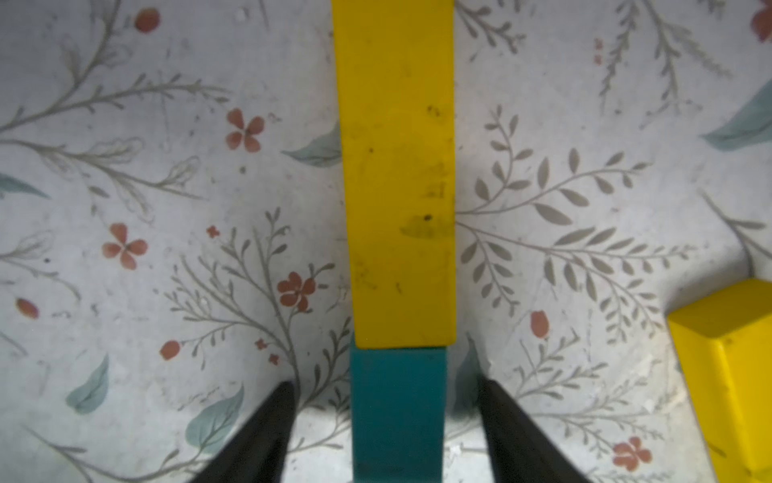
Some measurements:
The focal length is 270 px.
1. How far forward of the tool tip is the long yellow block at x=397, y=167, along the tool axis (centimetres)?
0.7
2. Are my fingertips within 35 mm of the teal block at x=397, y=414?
Yes
